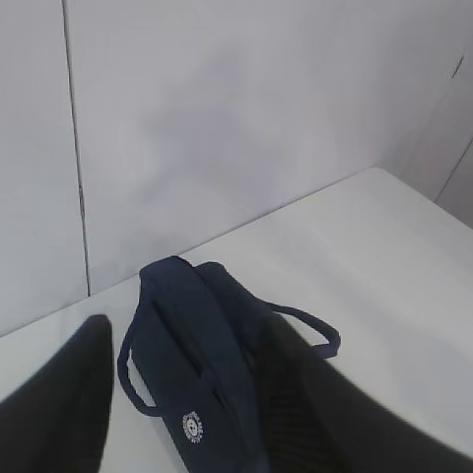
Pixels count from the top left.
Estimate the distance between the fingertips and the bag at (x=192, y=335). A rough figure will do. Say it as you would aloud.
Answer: Fourteen inches.
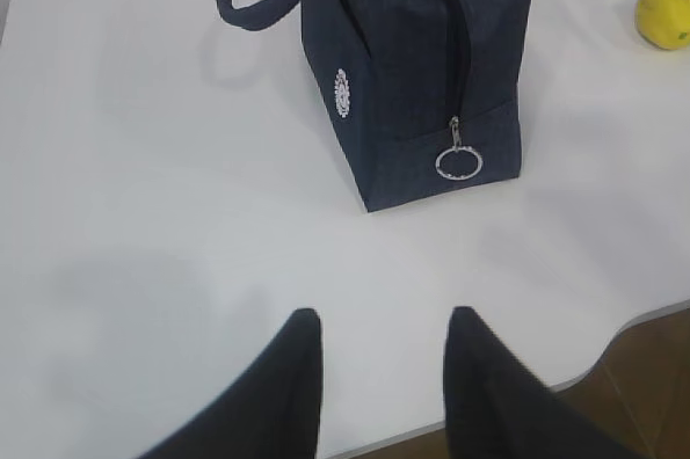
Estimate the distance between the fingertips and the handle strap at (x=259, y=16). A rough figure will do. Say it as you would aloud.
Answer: Twelve inches.
